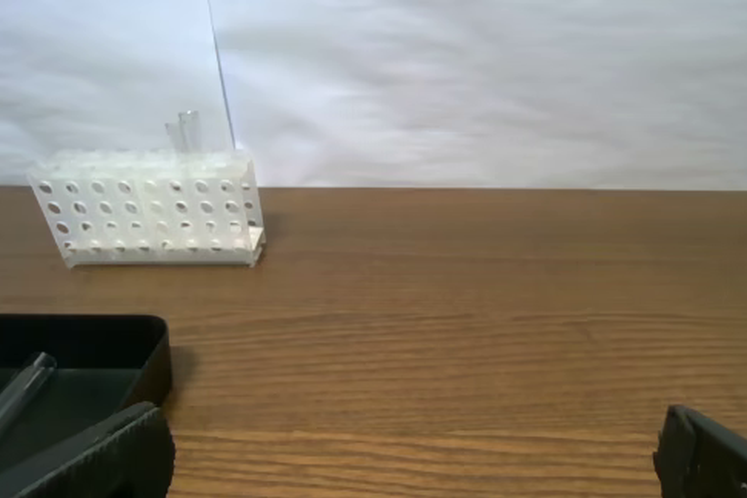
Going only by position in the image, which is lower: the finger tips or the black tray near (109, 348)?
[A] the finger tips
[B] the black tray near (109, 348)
A

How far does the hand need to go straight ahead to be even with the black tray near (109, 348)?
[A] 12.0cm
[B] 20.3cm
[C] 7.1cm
B

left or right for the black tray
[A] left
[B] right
A

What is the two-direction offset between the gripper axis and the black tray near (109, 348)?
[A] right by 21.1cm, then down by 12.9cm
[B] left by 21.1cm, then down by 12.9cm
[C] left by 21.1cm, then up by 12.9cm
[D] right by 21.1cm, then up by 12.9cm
B

